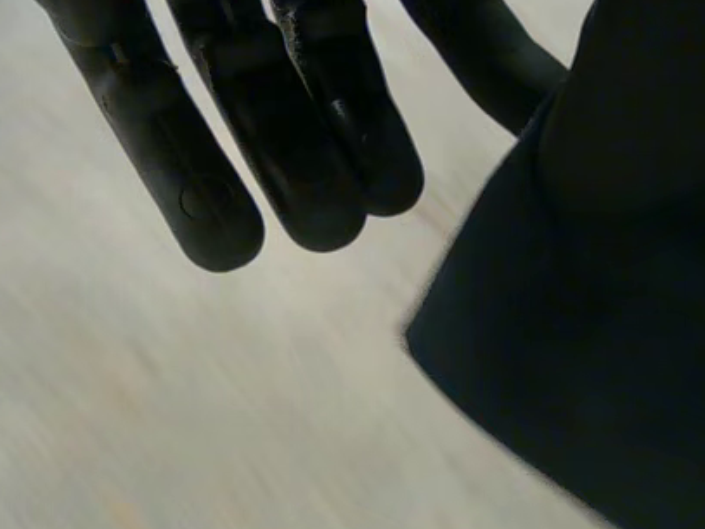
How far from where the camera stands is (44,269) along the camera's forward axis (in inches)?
26.17

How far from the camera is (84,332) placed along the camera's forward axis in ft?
2.062

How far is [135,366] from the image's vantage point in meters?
0.603

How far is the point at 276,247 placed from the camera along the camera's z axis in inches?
24.39

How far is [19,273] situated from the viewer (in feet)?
2.193

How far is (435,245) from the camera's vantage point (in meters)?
0.583

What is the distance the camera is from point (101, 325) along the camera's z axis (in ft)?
2.059

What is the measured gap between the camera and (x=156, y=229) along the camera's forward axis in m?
0.658

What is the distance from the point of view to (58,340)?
629 millimetres
